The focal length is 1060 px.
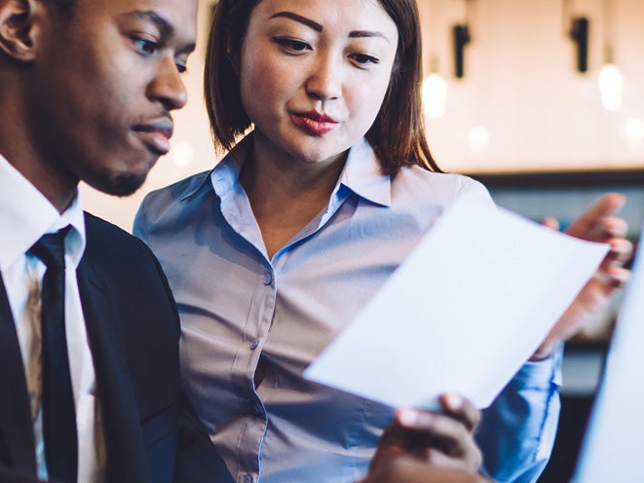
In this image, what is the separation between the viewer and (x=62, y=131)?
1062mm

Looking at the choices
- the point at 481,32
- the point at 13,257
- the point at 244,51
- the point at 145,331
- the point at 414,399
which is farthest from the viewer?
the point at 481,32

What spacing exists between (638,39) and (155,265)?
505cm

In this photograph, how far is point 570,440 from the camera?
500cm

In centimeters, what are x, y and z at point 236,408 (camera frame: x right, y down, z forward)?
(-11, 22, 137)

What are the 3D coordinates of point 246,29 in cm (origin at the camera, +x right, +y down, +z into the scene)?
(-11, -30, 149)

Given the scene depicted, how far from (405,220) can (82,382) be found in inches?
21.4

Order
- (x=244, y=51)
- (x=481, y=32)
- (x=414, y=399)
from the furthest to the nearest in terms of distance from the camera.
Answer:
(x=481, y=32) > (x=244, y=51) > (x=414, y=399)

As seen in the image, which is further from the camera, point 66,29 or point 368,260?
point 368,260

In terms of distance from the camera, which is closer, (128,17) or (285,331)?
(128,17)

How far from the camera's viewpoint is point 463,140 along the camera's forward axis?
614cm

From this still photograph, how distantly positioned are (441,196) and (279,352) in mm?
321

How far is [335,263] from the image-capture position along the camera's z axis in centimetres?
143

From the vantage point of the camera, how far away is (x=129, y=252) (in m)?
1.28

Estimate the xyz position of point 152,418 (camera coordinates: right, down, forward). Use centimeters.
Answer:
(-19, 20, 118)

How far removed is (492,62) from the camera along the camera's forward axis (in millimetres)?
6108

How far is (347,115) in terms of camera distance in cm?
137

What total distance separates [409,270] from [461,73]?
16.0 feet

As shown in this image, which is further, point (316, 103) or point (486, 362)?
point (316, 103)

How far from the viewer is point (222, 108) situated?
5.31ft

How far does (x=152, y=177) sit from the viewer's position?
5.66 m

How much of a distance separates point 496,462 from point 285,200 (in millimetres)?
465

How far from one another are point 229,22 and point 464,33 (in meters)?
4.13
